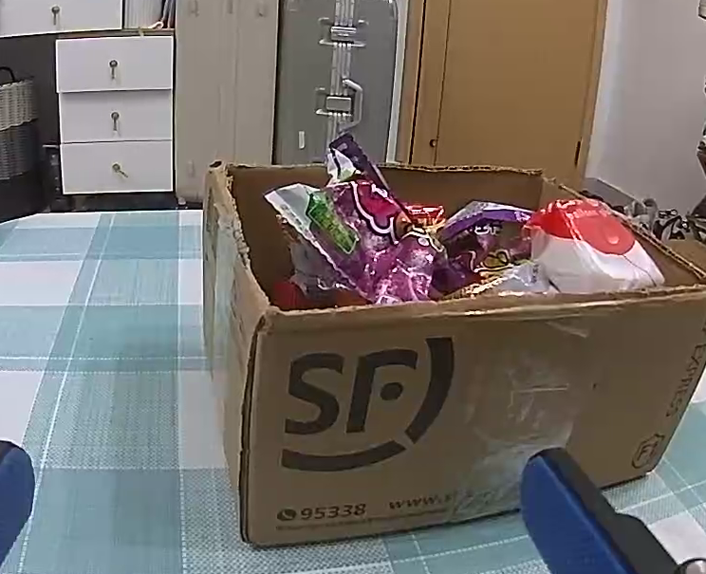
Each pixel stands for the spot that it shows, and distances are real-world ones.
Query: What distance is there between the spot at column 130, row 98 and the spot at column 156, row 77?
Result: Around 0.4 ft
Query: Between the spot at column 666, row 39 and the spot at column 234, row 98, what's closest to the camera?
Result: The spot at column 234, row 98
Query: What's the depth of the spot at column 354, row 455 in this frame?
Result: Around 0.8 ft
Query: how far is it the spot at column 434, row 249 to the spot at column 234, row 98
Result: Around 6.6 ft
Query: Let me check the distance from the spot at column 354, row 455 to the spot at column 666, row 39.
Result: Around 10.3 ft
